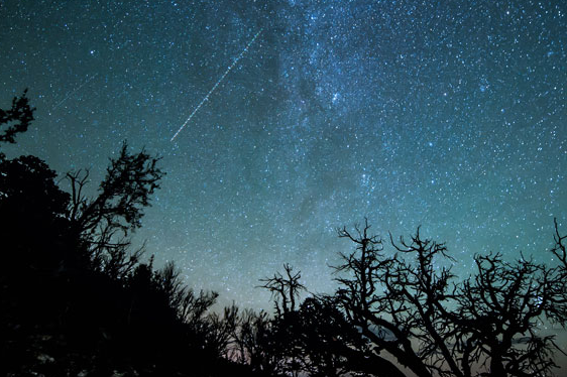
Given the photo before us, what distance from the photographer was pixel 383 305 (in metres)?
12.6

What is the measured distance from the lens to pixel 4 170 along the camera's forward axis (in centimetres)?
2743

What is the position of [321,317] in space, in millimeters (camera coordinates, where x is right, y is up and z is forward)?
(1589, -4775, 13857)

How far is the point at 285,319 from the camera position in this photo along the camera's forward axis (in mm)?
15145

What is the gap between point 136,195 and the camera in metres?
28.0

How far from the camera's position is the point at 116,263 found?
30.7m

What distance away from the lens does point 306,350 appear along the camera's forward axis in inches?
541

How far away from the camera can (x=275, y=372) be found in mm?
18586

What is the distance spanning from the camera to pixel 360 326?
42.2ft

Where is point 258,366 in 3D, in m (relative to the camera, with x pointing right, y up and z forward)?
(-1.10, -9.36, 20.36)

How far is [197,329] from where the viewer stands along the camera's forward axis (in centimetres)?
3074
